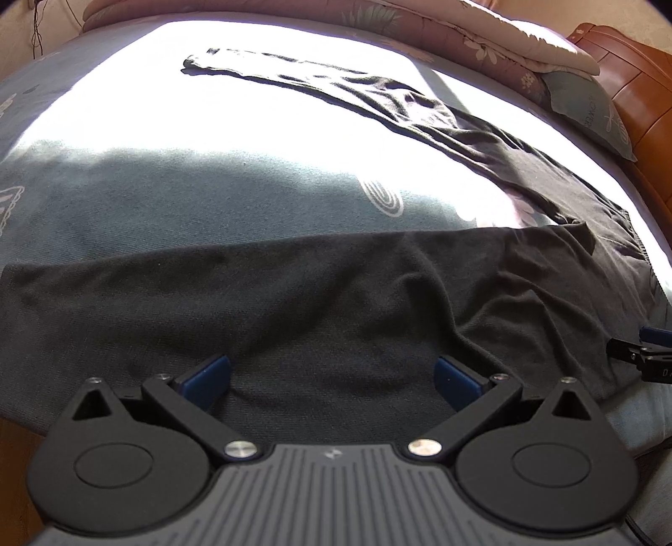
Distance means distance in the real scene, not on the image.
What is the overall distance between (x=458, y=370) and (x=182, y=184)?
0.21m

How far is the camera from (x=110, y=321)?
138 mm

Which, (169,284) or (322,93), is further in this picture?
(322,93)

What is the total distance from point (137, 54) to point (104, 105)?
0.727 feet

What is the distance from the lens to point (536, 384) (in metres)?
0.17

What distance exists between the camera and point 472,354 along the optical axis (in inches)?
6.78

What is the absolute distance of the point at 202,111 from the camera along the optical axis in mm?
262

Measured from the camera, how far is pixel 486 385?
93 mm

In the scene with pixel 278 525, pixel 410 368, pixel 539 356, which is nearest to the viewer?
pixel 278 525

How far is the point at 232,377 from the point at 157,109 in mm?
286

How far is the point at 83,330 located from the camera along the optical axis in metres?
0.13

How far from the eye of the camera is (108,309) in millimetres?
141

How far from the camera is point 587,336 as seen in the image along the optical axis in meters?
0.20

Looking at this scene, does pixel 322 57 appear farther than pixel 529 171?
Yes

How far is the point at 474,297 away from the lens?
0.635ft

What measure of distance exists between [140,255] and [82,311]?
0.165ft

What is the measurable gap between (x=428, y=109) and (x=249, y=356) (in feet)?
1.31

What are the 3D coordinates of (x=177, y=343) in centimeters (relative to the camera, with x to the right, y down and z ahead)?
(-7.8, 3.1, 14.3)

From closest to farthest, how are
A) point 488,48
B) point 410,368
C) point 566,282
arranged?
point 410,368 → point 566,282 → point 488,48

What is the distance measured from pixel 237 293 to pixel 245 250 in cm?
2.9

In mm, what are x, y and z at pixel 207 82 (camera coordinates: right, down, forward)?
(-152, -243, 301)

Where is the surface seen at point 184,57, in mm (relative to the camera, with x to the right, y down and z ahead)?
(-226, -345, 347)

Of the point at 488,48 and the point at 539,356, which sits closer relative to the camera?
the point at 539,356
